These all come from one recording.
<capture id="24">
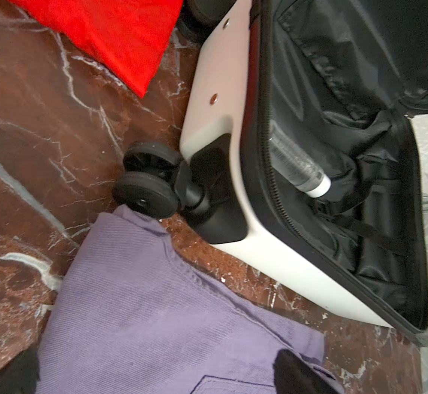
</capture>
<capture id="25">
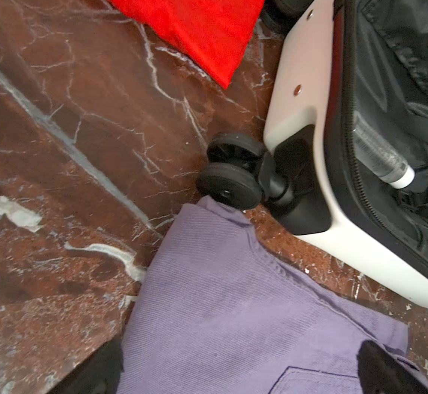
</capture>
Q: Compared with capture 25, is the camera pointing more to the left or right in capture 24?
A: right
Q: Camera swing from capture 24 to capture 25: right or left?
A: left
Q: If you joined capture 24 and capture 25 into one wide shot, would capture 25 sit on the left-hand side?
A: yes
